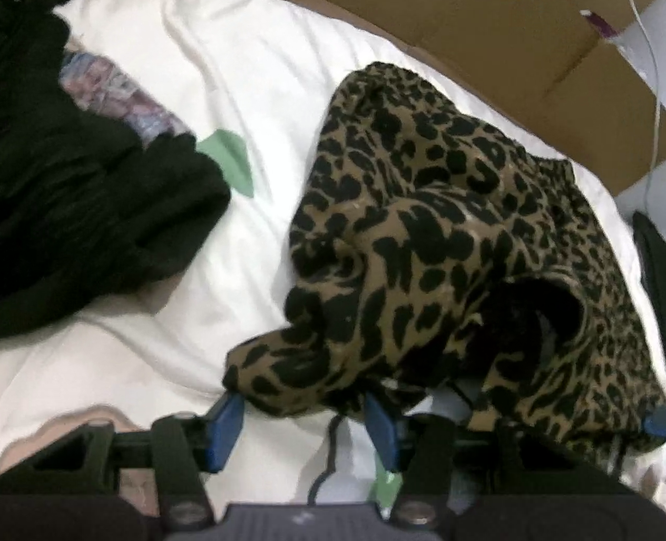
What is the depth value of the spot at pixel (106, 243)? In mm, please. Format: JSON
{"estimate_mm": 110}
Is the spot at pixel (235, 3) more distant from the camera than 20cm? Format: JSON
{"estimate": true}
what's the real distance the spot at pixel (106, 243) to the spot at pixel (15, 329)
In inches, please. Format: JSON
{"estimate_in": 2.0}
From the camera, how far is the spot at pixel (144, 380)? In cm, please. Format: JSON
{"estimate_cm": 13.0}
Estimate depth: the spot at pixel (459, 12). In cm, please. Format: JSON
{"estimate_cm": 42.8}
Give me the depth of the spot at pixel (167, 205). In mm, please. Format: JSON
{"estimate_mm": 152}
